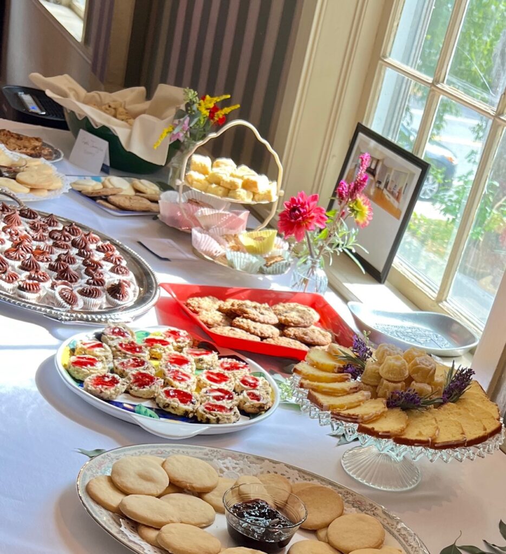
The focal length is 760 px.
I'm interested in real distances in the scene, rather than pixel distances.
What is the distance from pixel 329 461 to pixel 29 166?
4.25 ft

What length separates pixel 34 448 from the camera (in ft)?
3.40

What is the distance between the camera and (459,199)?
1.76m

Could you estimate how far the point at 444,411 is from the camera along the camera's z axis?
109 centimetres

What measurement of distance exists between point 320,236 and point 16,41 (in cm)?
384

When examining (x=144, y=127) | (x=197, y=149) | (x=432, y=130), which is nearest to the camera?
(x=432, y=130)

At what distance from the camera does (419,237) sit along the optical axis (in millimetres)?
1900

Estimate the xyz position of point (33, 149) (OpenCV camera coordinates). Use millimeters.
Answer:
(-644, -376, 2238)

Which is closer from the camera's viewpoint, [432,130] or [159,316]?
[159,316]

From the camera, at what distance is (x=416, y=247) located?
1913 mm

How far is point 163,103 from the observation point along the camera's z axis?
2.54 metres

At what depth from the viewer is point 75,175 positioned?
223 centimetres

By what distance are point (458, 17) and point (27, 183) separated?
1.14 m

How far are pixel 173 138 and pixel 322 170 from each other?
0.45m

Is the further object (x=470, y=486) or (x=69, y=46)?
(x=69, y=46)

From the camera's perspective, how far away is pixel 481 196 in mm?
1681

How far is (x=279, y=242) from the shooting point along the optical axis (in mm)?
1924

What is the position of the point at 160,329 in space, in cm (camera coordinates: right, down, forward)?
(-17, 10, 142)

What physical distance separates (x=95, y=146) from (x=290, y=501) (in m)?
1.63

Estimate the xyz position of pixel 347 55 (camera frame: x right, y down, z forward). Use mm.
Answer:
(266, -625, 2150)

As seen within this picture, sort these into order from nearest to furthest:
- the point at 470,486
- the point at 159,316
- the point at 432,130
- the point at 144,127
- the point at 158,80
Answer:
the point at 470,486 → the point at 159,316 → the point at 432,130 → the point at 144,127 → the point at 158,80

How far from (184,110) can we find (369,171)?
24.2 inches

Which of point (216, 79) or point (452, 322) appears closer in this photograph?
point (452, 322)
